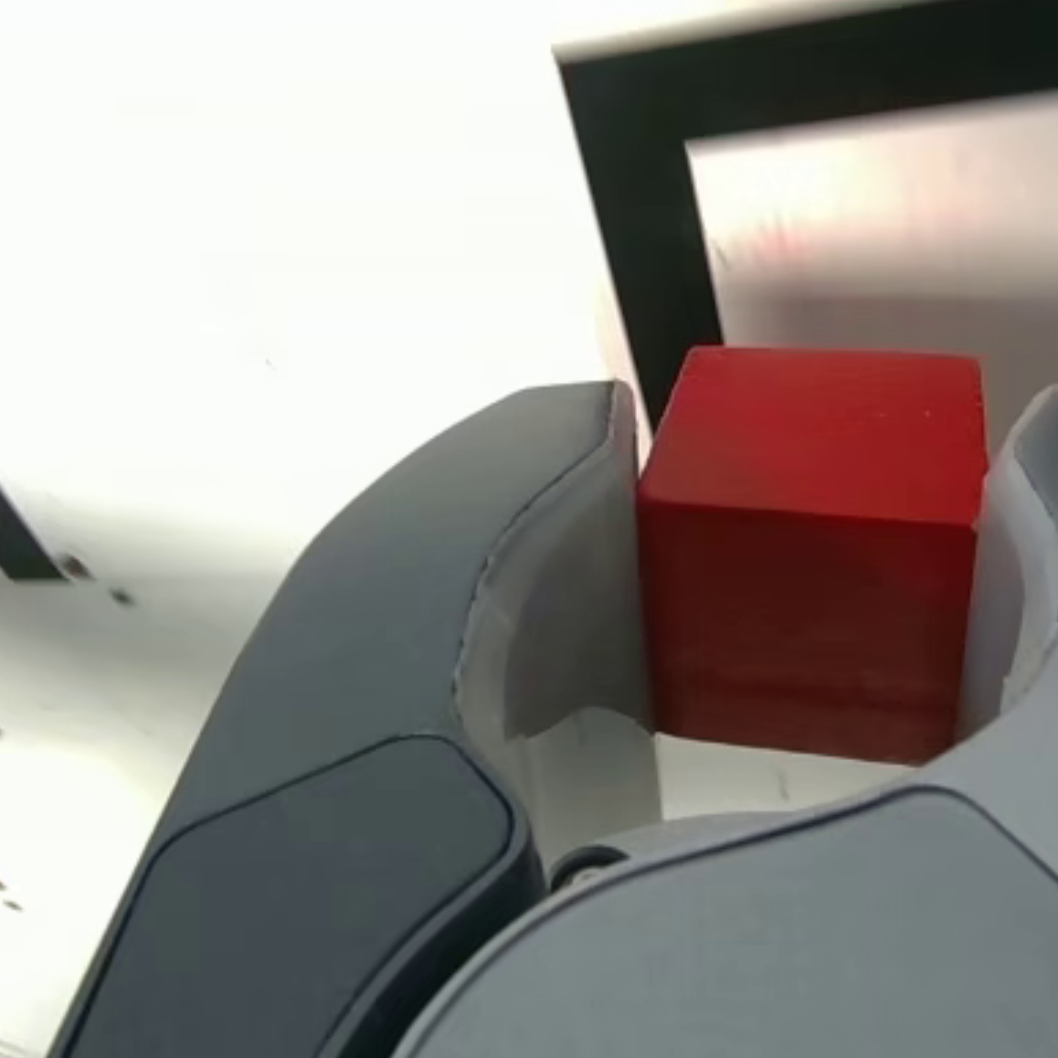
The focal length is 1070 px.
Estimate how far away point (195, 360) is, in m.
0.22
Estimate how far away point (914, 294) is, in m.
0.18
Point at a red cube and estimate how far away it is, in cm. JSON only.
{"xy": [818, 640], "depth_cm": 11.9}
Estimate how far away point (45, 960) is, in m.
0.46
